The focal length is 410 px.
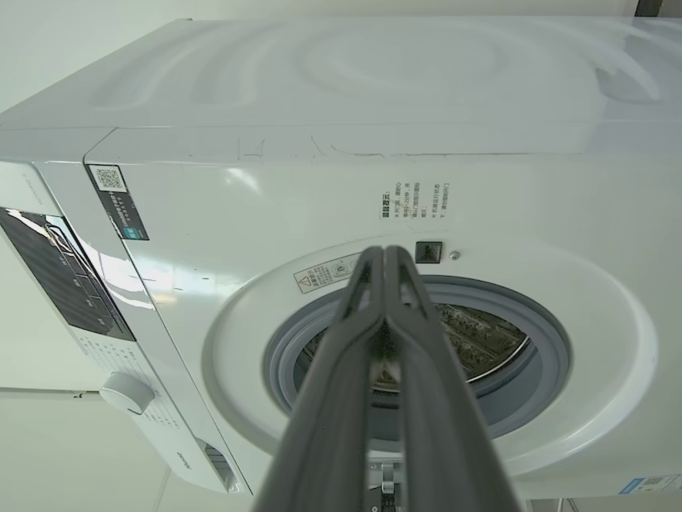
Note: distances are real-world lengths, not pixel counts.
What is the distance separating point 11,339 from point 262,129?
1491mm

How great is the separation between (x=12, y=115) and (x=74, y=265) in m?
0.134

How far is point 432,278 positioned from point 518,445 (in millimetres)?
355

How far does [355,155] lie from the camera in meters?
0.268

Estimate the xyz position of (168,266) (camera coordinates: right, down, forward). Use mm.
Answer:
(-139, 8, 345)

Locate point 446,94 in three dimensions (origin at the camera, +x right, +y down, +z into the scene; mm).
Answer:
(92, -143, 346)

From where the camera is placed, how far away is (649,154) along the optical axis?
9.74 inches

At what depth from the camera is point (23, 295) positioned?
4.023 feet

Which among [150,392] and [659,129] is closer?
[659,129]

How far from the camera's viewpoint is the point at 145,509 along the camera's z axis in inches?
45.23

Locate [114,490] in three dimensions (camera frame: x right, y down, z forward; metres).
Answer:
(-0.638, 0.663, 1.218)

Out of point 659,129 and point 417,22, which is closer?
point 659,129

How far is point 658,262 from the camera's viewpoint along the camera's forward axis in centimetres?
30.2

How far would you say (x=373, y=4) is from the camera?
71.4cm

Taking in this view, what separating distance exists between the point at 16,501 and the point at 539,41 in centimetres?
170.5

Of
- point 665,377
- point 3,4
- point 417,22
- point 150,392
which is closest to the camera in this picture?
point 665,377

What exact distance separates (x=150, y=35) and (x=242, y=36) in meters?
0.141

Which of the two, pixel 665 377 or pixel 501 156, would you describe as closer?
pixel 501 156

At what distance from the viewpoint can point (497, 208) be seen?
0.922 ft

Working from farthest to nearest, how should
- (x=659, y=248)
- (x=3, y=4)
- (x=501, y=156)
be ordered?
(x=3, y=4) > (x=659, y=248) > (x=501, y=156)

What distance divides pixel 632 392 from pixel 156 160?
527 millimetres

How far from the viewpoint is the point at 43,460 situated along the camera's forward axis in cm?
132.2

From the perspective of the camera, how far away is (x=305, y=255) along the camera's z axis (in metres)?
0.324
